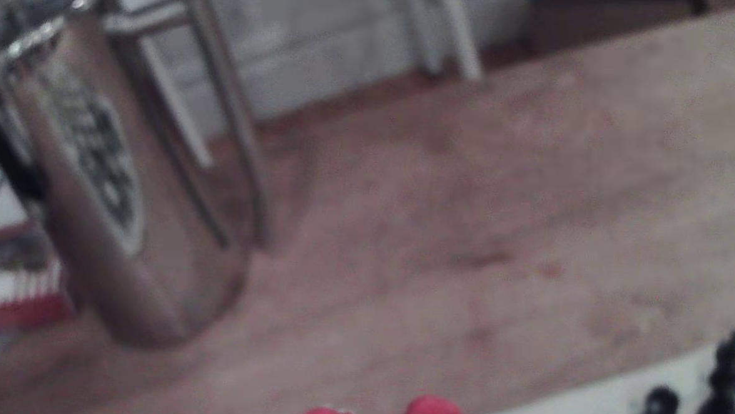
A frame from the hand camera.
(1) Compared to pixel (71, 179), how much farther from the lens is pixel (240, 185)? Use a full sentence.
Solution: Depth-wise, pixel (240, 185) exceeds pixel (71, 179) by 173 millimeters.
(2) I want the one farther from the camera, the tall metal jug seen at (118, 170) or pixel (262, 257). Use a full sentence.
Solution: Looking at the tall metal jug seen at (118, 170) and pixel (262, 257), the one further back is pixel (262, 257).
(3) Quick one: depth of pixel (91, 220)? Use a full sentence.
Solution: Pixel (91, 220) is at a depth of 377 millimeters.
